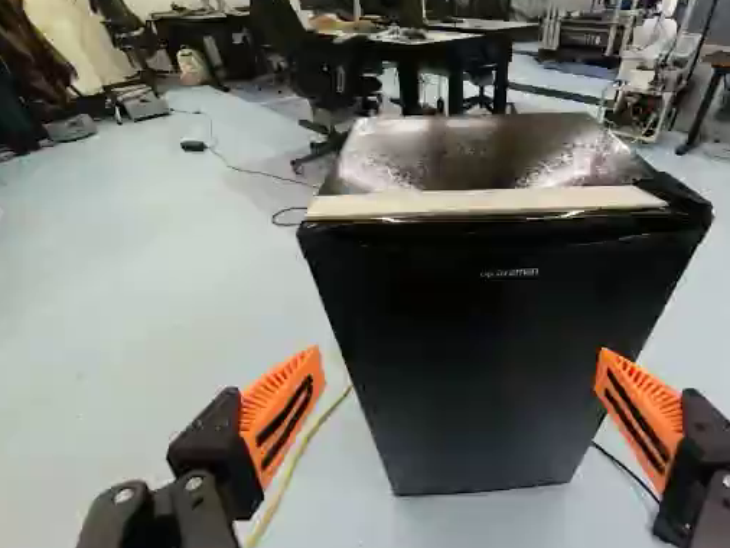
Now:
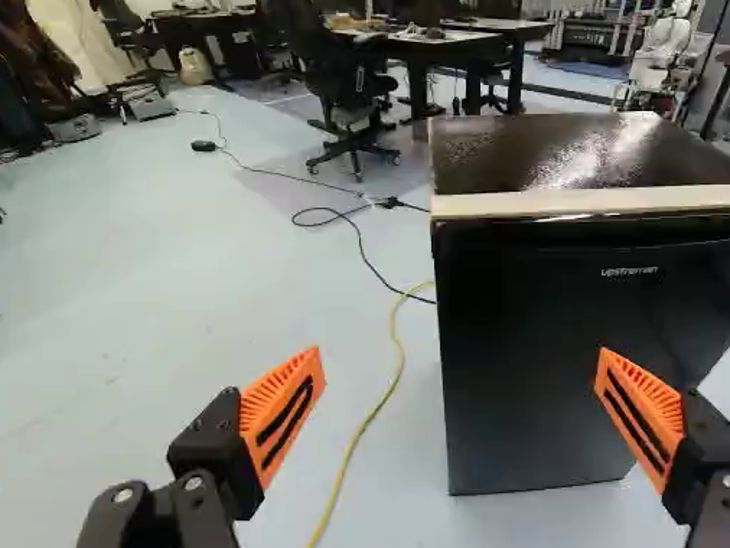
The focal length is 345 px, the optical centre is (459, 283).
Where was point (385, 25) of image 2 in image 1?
[372, 26]
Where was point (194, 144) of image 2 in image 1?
[184, 144]
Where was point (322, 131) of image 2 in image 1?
[311, 132]
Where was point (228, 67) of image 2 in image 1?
[225, 67]
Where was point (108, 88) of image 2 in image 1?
[104, 89]
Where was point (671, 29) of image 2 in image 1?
[658, 29]
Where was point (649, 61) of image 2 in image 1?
[637, 61]
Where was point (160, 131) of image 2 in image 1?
[154, 131]
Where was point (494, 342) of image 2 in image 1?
[393, 342]
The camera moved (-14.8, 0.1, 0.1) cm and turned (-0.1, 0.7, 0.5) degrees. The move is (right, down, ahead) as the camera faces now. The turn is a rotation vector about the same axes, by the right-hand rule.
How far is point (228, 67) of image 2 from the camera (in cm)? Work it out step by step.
In image 1: (225, 67)
Lens distortion: small
Without the rotation = (225, 67) rotated by (0.1, -0.7, -0.5) degrees = (217, 66)
Shift in x = 217 - 228 = -11 px
Pixels from centre = 217 - 459 = -242 px
Depth = (focal length * move right - pixels from centre * move ahead) / shift = (345 * (-14.8) - (-242) * 0.1) / (-11) = (-5106 - (-24.2)) / (-11) = -5081.8 / (-11) = 462.0 cm
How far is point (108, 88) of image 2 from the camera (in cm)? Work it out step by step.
In image 1: (104, 89)
Lens distortion: too large to triangulate
Depth by eye ≈ 351.8 cm
